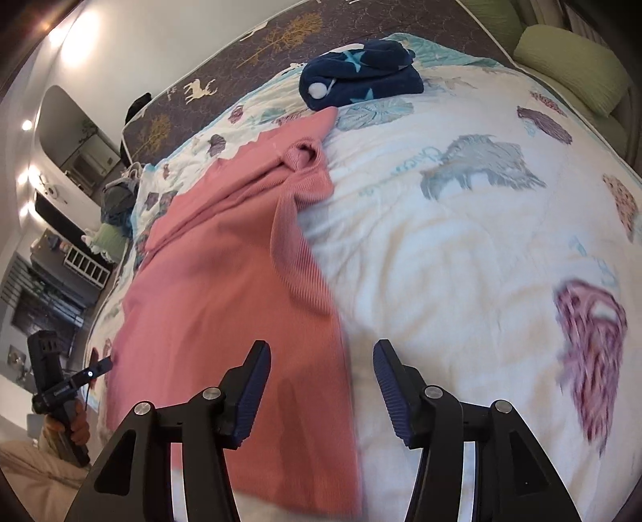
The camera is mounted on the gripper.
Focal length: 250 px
Between pixel (232, 440) and pixel (413, 137), the one that comes first in depth is pixel (232, 440).
The distance between the lens and pixel (339, 113) is 30 cm.
The range from the camera to pixel (277, 249) is 16 cm.
The camera sees pixel (253, 333) at a depth of 16 cm.
Pixel (381, 397) has a depth from the camera of 11 cm.
